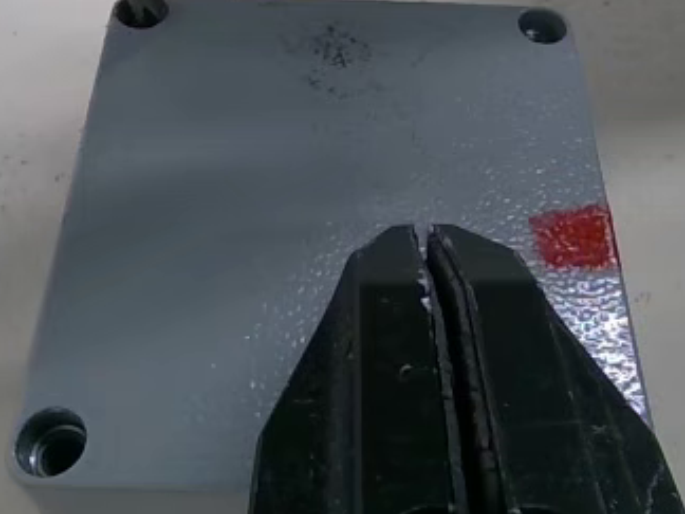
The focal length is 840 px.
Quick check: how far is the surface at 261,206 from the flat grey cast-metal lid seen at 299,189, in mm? It comes to 6 mm.
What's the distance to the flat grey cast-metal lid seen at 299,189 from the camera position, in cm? About 11.1 cm.
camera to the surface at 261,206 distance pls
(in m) I'd say 0.110 m.
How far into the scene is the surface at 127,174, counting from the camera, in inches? Maybe 4.4 in.
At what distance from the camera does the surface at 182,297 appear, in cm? I'd estimate 10.3 cm.
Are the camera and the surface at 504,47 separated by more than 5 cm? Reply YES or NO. YES
